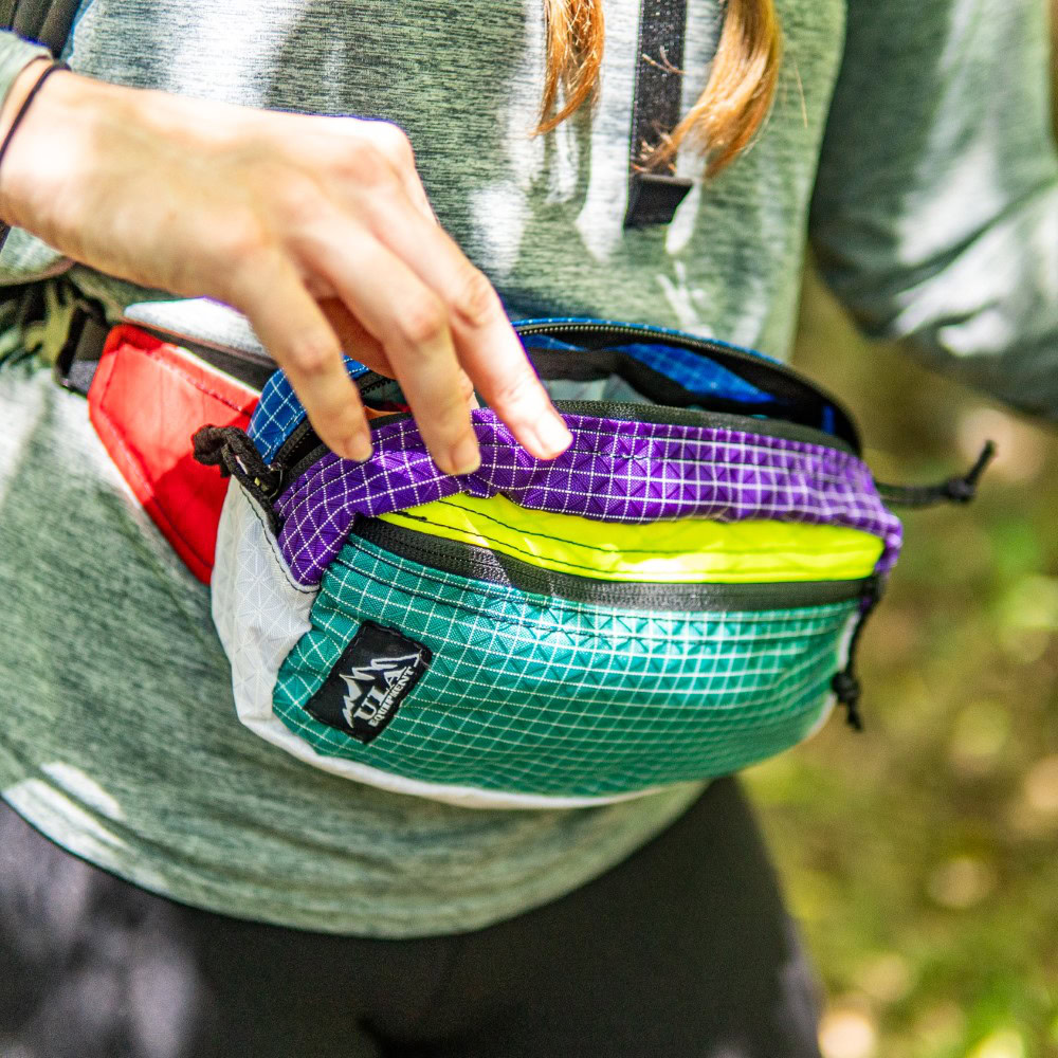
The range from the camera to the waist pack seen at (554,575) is 45.7 cm.
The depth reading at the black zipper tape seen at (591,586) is 46.1 cm.
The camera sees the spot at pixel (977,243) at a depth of 60.9 cm.
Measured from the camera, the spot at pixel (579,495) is 45.3 cm away.
